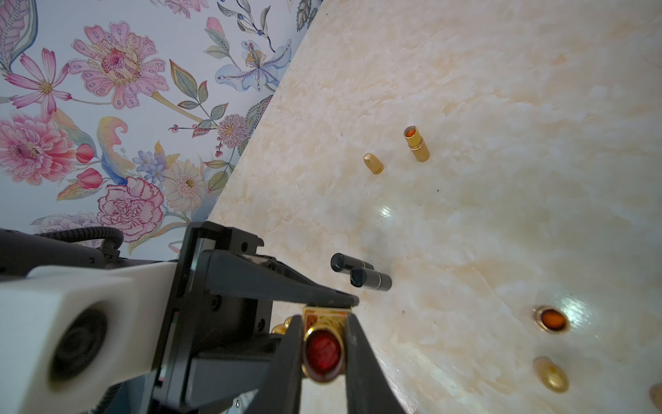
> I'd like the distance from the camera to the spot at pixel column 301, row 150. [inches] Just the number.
19.2
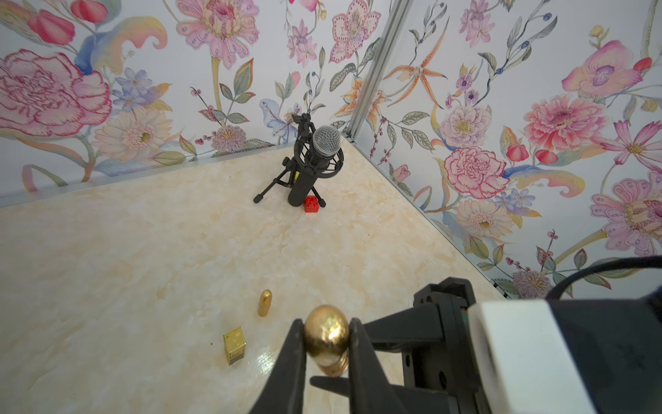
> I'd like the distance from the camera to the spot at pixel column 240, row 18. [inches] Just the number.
18.0
